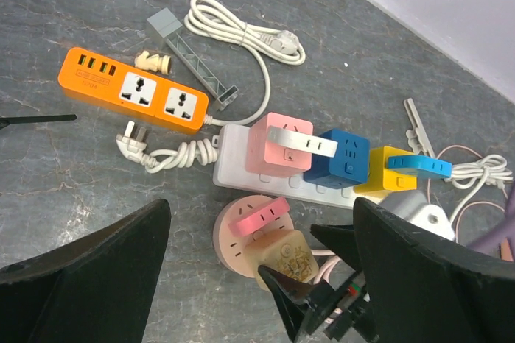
### If the blue cube at (338, 173) is struck on the side facing away from the white power strip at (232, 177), which way does it get knocked from the camera's view, right or left?
left

### If objects were handed over in order from the top of the image to the bottom, which of the yellow cube at (388, 181) or the beige cube plug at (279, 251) would be handed over first?
the yellow cube

### To swap the blue cube at (338, 173) and the white power strip, which way should someone at the camera slide the white power strip, right or left?
right

